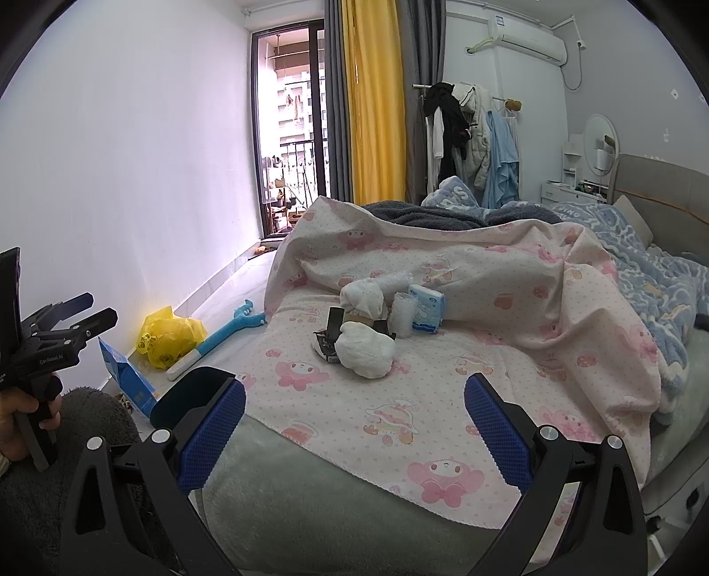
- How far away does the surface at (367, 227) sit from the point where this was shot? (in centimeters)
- Depth: 53cm.
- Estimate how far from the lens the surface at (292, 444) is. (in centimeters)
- About 24cm from the camera.
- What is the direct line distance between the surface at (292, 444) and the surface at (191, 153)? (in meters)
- It's about 1.73m.
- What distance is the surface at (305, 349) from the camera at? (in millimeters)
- Around 367mm.
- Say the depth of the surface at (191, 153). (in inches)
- 50in or so.
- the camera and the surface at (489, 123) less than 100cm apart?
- No
